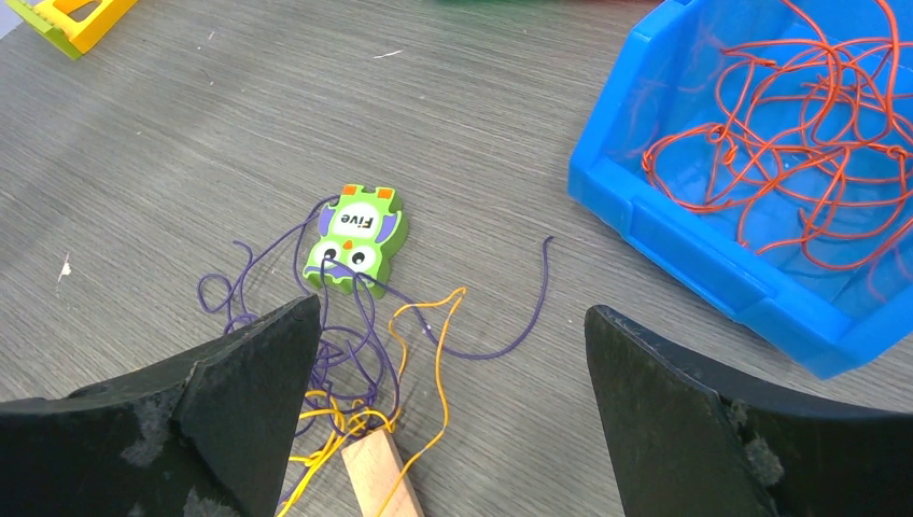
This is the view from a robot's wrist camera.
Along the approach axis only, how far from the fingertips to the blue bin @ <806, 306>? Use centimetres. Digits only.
2.5
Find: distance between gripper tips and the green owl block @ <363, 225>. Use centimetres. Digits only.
15.6
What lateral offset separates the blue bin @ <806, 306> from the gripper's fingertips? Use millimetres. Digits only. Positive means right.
147
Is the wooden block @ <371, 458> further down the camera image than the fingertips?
yes
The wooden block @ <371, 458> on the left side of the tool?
yes
